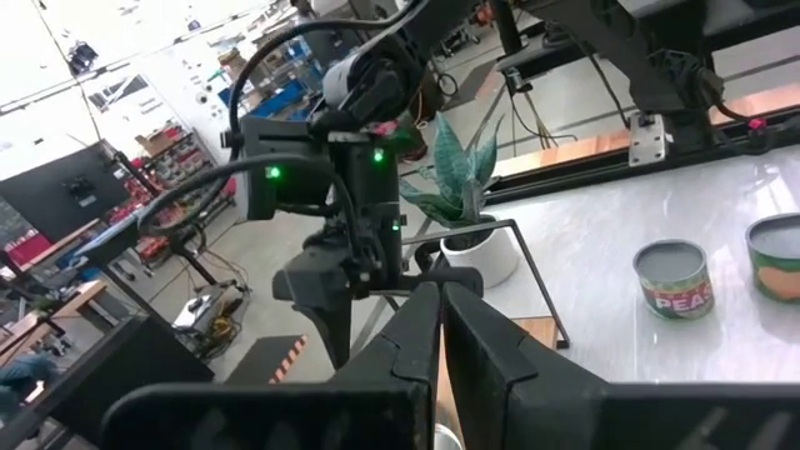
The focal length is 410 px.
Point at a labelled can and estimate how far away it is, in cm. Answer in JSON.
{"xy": [670, 266], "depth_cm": 40.3}
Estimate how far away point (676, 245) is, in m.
0.414
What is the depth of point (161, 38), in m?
5.004
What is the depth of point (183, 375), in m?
2.341
